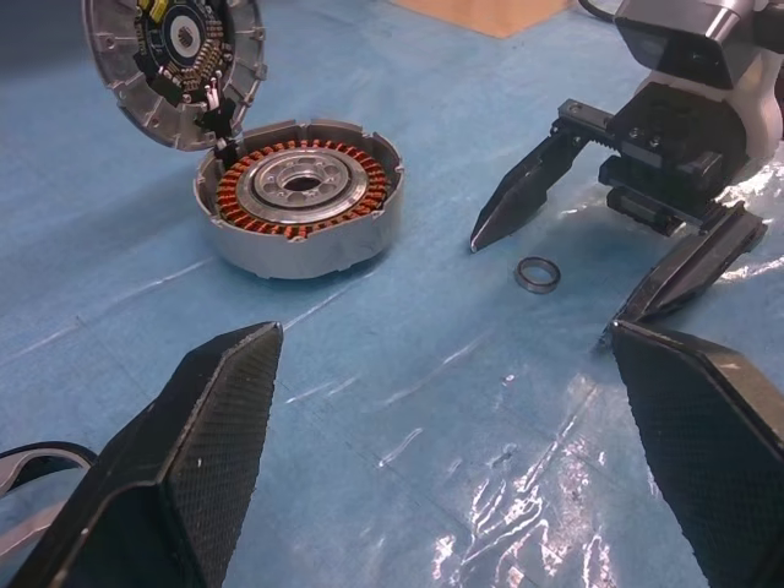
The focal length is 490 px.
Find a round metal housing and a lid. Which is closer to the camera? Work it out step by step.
Round metal housing: pixel (300, 186), depth ~ 22.3 cm
Lid: pixel (159, 49), depth ~ 19.5 cm
Compare the depths: 19.5 < 22.3
Closer to the camera: lid
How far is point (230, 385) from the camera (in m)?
0.077
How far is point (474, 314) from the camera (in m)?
0.200
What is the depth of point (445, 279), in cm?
21.3
